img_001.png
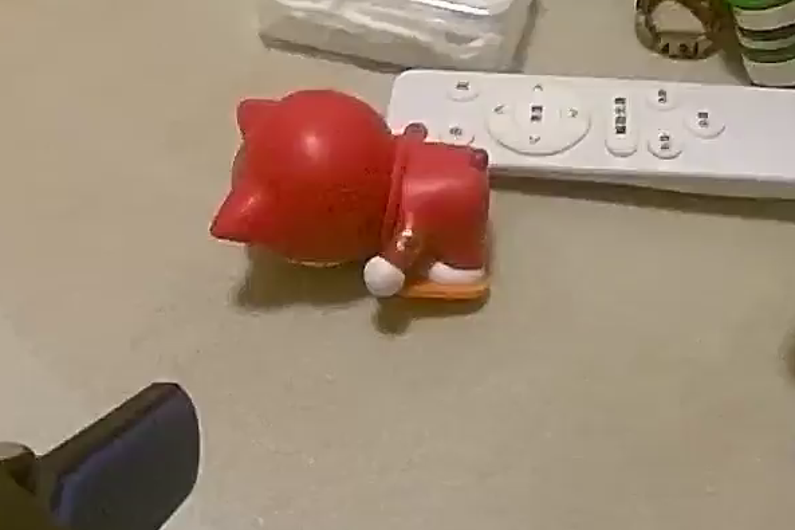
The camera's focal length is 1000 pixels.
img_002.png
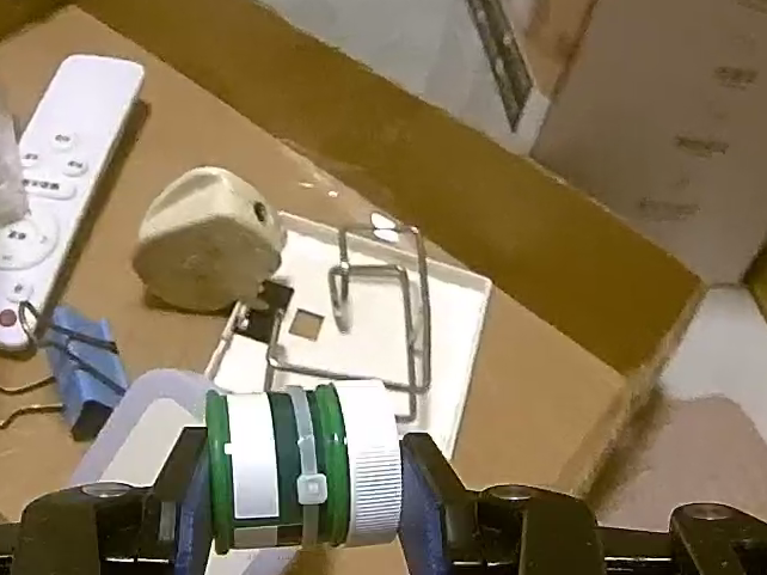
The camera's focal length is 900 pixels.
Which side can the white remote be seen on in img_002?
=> left
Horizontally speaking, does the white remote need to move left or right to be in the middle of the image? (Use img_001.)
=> left
